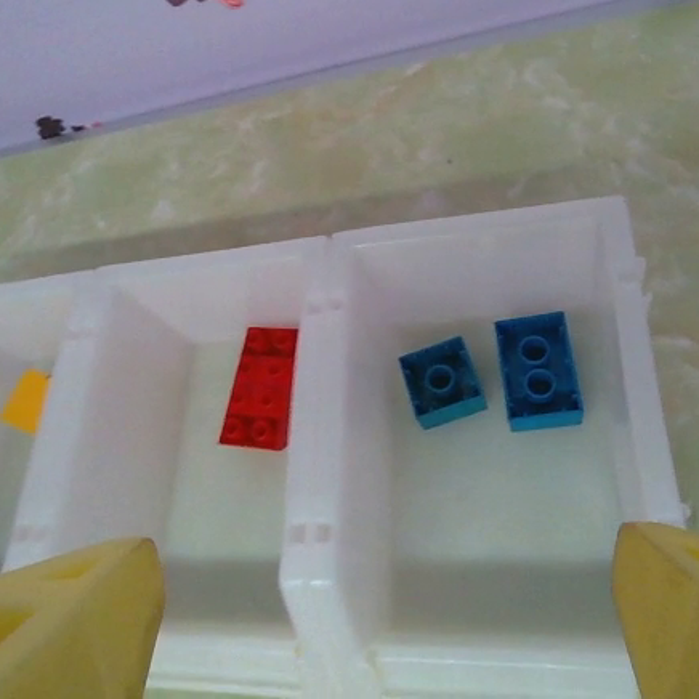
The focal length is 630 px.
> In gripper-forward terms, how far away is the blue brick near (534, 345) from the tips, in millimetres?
184
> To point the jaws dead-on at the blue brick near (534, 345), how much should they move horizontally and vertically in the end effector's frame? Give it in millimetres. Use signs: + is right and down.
[+72, +60]
